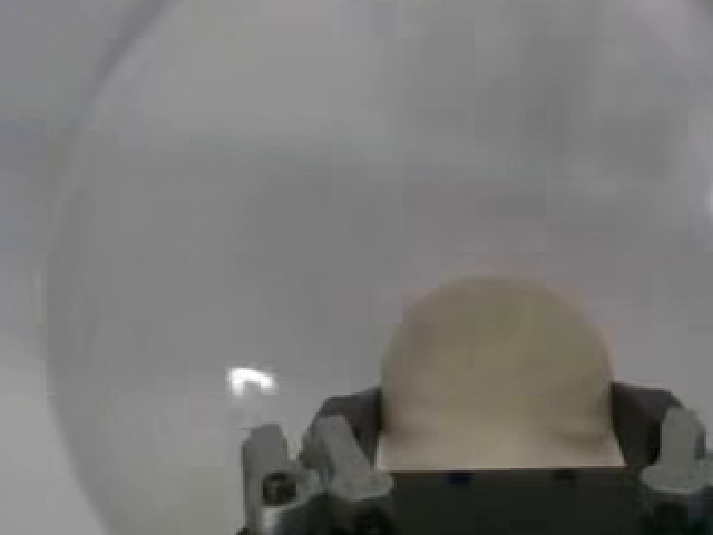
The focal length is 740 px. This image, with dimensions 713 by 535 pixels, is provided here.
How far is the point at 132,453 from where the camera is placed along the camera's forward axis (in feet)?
1.02

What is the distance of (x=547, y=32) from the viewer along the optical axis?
0.29m

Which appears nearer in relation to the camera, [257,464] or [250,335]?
[257,464]

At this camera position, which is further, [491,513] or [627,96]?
[627,96]

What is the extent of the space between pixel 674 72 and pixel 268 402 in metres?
0.21

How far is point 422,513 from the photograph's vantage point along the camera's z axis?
15.5 cm

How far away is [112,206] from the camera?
29.9cm

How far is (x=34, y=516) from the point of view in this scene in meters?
0.32

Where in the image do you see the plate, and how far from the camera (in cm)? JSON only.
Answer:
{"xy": [210, 224], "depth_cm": 30.6}

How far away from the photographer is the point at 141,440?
31.0 cm

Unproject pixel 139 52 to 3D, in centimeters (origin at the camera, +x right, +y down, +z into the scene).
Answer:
(-8.0, -8.1, 29.1)

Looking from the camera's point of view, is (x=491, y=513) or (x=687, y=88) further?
(x=687, y=88)

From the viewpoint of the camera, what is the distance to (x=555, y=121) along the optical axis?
0.977ft

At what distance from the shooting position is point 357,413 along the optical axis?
8.13 inches

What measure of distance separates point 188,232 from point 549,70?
161mm

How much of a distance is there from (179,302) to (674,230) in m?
0.21

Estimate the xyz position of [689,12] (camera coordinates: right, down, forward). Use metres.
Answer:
(0.135, -0.104, 0.278)

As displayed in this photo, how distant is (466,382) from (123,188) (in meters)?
0.15
